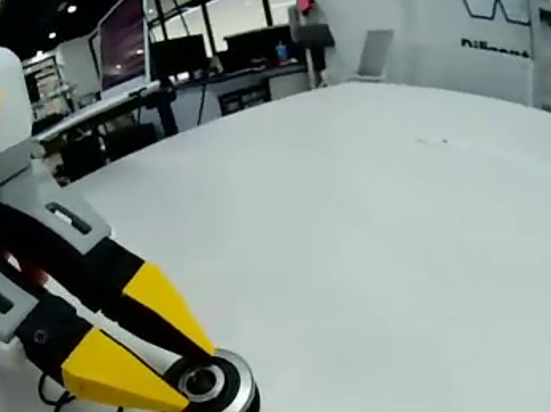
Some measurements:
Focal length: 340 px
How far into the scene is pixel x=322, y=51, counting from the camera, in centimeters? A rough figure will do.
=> Maybe 246 centimeters.
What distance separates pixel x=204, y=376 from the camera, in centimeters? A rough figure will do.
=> Depth: 12 centimeters.
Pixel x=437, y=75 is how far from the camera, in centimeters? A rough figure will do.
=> Estimated at 109 centimeters.
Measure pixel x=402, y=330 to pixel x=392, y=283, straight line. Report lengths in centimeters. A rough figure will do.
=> roughly 4 centimeters
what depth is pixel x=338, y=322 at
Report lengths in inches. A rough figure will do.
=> That's 7 inches.
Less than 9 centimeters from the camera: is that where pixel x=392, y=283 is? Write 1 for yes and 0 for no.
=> 0
